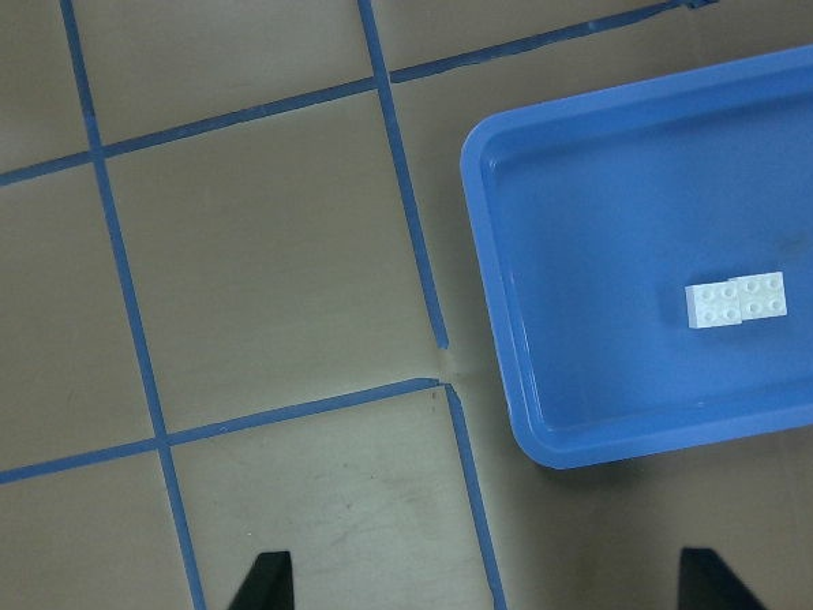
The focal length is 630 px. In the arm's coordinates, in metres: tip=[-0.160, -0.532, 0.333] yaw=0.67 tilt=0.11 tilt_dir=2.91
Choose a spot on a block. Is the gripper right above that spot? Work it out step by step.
Block: at (714, 303)
Spot straight below the gripper: (487, 395)
Offset right in the image: about 0.168 m
Offset up in the image: about 0.070 m
Image right, in the arm's axes = (cos(yaw), sin(yaw)) = (cos(0.67), sin(0.67)) = (0.784, 0.621)
Image up, in the arm's axes = (-sin(yaw), cos(yaw)) = (-0.621, 0.784)
Move = offset right * image right + offset up * image up = 0.168 * (0.784, 0.621) + 0.070 * (-0.621, 0.784) = (0.088, 0.159) m
Target = tip + move = (-0.160, -0.532) + (0.088, 0.159) = (-0.072, -0.373) m
Length of the move = sqrt(0.088^2 + 0.159^2) = 0.182 m
Lined up (within 0.02 m)? 0.182 >= 0.02, so no
